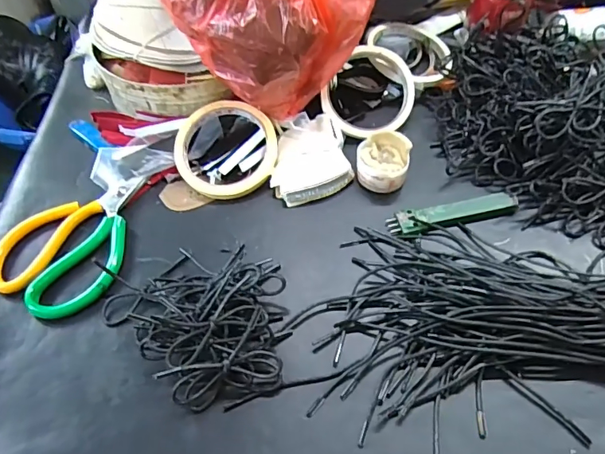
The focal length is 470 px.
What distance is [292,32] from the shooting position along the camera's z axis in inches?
14.82

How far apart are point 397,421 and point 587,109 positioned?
0.291 m

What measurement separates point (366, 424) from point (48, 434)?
209mm

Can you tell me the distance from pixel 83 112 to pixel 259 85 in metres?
0.215

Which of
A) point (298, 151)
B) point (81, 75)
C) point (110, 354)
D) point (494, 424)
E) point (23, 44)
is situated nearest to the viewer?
point (494, 424)

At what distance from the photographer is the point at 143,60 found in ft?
1.445

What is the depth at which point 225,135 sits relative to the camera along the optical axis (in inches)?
17.76

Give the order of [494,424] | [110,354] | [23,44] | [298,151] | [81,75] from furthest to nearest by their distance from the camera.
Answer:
[23,44], [81,75], [298,151], [110,354], [494,424]

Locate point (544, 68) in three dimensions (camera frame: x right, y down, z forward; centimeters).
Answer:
(22.4, -14.7, 43.5)

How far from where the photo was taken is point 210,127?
0.435 m

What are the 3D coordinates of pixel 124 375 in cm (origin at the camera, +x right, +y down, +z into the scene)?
(-12.5, 10.5, 33.0)

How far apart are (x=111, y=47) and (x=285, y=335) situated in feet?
1.030

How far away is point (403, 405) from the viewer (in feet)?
1.014

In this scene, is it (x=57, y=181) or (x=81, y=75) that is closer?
(x=57, y=181)

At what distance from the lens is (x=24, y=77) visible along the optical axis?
4.705 ft

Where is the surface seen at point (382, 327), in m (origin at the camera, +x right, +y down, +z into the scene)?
(0.058, 0.074, 0.342)

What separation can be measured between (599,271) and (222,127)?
0.340 metres

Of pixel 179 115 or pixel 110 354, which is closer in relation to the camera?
pixel 110 354

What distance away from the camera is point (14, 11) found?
5.367 ft

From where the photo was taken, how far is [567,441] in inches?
11.42

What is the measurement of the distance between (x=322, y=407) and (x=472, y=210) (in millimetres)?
205

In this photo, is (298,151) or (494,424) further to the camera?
(298,151)

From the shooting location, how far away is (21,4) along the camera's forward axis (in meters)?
1.655
